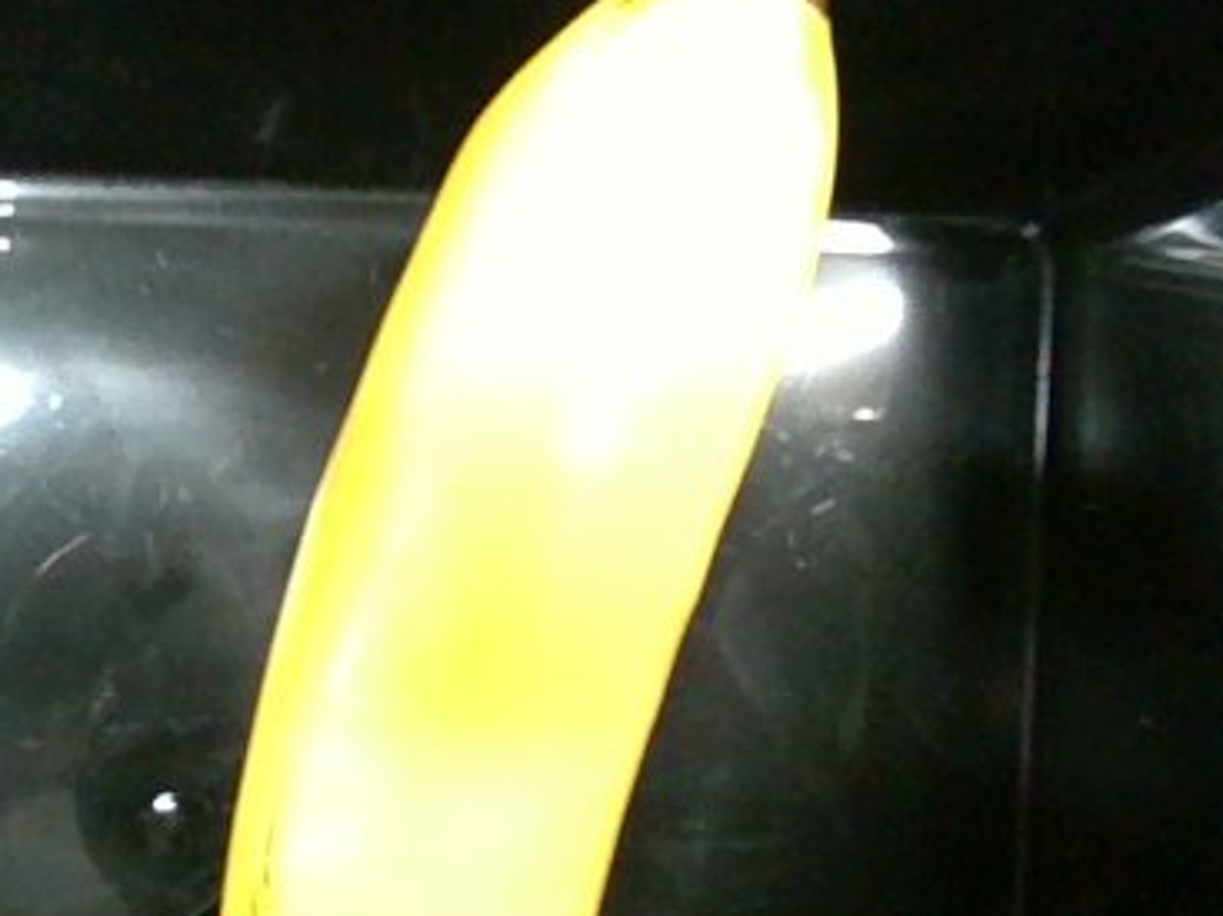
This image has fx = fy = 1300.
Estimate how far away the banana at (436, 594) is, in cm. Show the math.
Actual size ~ 3.5 cm
Endpoints: (298, 563), (674, 650)
Size in the image = sqrt((674 - 298)**2 + (650 - 563)**2) = 386 px
Distance from the camera = focal length * actual size / size in the image = 1300 * 3.5 / 386 = 11.8 cm
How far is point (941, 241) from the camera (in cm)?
22.5
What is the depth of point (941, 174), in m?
0.200
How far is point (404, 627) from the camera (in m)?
0.112
